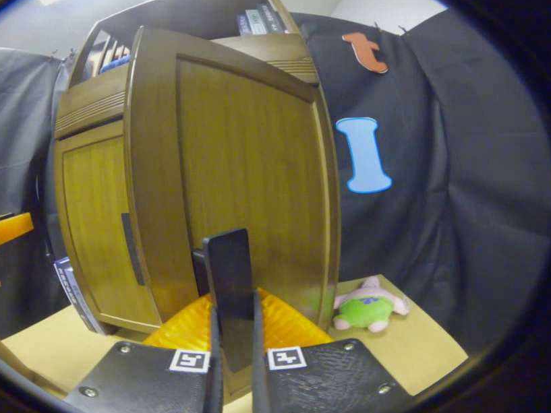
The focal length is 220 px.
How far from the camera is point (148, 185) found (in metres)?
0.121

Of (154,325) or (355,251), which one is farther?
(355,251)

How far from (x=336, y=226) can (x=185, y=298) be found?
0.267 metres

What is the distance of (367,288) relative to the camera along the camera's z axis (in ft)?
1.872

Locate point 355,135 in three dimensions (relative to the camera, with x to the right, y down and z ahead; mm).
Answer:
(301, -285, 710)

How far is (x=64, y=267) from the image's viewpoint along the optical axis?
12.22 inches

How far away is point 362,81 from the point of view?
695 mm

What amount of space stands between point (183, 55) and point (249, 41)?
24.8 centimetres

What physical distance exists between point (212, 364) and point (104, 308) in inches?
20.32

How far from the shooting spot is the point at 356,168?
72.6 centimetres

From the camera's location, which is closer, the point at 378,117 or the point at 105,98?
the point at 105,98

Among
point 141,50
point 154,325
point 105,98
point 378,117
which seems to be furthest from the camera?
point 378,117

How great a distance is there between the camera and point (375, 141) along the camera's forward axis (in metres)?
0.720

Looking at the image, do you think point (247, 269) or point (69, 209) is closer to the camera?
point (247, 269)

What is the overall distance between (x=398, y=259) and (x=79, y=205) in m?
1.099

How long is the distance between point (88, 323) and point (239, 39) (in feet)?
2.841

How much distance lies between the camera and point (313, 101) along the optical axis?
0.300 meters

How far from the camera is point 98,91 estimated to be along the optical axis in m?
0.262

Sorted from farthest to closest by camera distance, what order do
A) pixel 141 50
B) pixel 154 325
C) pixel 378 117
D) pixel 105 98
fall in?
pixel 378 117, pixel 154 325, pixel 105 98, pixel 141 50

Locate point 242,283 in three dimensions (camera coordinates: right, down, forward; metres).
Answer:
(-0.019, 0.054, 0.126)

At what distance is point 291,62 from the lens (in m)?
0.291

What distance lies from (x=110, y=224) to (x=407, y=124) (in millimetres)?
1045

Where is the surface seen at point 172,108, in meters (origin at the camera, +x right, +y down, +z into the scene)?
(-0.071, -0.081, 0.128)
